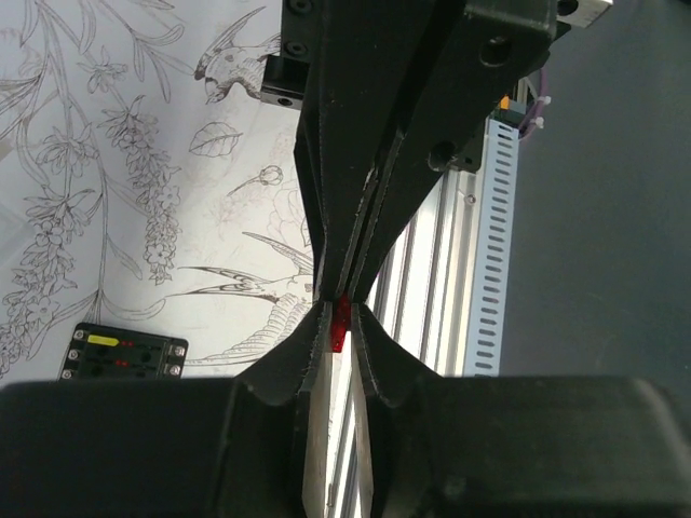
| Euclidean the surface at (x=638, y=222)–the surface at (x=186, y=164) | 0.511 meters |
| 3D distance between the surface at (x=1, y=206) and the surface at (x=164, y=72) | 0.176 meters |
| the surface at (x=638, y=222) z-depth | 0.501 meters |
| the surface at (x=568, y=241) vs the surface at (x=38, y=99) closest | the surface at (x=38, y=99) |
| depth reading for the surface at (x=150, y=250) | 0.355 meters |
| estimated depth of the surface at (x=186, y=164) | 0.376 meters |
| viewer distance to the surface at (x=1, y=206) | 0.331 meters |
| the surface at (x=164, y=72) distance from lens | 0.385 meters |
